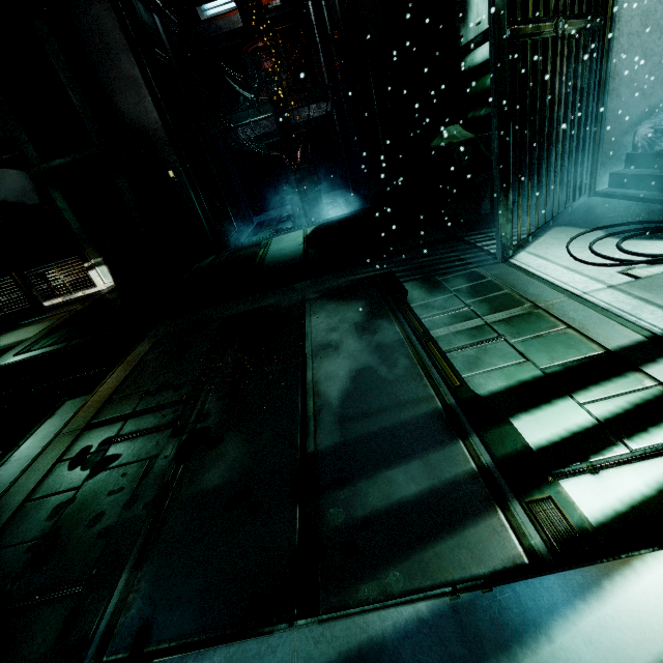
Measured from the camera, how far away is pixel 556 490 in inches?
43.2

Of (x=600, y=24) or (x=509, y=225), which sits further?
(x=600, y=24)

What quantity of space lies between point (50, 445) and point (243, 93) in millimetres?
9322

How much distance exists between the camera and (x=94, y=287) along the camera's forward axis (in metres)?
7.11

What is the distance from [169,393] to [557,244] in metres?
3.29

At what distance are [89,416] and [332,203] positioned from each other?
8.42 meters

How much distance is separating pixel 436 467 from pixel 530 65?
2.77 meters

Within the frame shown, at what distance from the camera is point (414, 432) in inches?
57.5

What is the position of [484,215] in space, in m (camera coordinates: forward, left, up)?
(4.06, -1.87, 1.42)

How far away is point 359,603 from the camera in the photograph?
3.19 feet

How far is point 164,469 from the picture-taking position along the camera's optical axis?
1.68 m

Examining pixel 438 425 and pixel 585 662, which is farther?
pixel 438 425

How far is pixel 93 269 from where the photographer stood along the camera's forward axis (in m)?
6.91

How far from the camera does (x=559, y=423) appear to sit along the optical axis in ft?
4.34

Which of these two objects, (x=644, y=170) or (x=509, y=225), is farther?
(x=644, y=170)

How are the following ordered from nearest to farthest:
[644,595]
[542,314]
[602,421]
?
[644,595], [602,421], [542,314]

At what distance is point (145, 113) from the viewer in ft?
19.0

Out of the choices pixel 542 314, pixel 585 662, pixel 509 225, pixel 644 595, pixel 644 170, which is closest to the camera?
pixel 585 662

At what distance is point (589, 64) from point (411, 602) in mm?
4429

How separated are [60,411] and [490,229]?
4.41 m

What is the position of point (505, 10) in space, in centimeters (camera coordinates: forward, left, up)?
(202, -106, 196)

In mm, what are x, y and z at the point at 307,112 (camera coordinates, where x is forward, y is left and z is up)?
(9062, 666, 5990)

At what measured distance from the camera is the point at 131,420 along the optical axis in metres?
2.18
